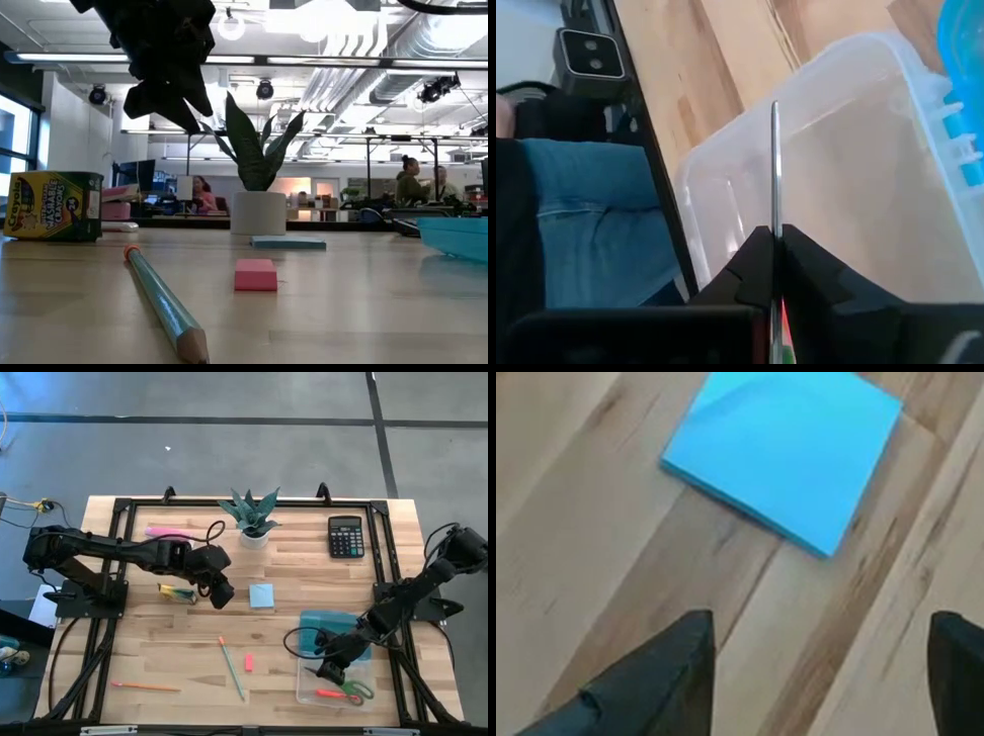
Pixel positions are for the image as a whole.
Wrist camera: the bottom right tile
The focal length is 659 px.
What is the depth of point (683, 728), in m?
0.080
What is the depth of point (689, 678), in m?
0.082
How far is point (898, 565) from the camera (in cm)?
27.5
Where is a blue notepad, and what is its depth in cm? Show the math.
Location: (784, 425)
Endpoints: (703, 384), (868, 479)
Apparent size = √((868 - 703)² + (479 - 384)²) = 190 px
Real size ≈ 7.7 cm
Distance from the camera = focal length × real size / apparent size = 659 × 7.7 / 190 = 26.7 cm
